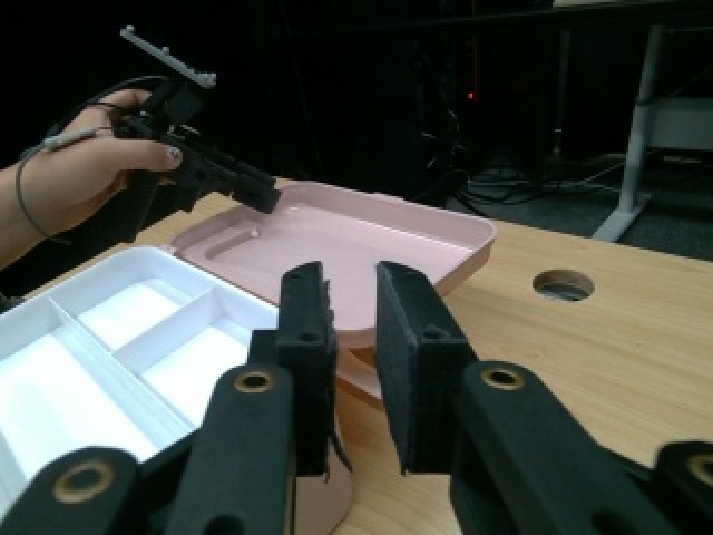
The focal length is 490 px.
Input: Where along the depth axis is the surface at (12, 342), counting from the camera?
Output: around 306mm
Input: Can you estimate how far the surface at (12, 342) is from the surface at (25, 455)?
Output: around 105mm
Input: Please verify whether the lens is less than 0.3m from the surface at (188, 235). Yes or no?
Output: no
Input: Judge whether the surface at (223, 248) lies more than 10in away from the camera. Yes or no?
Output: yes
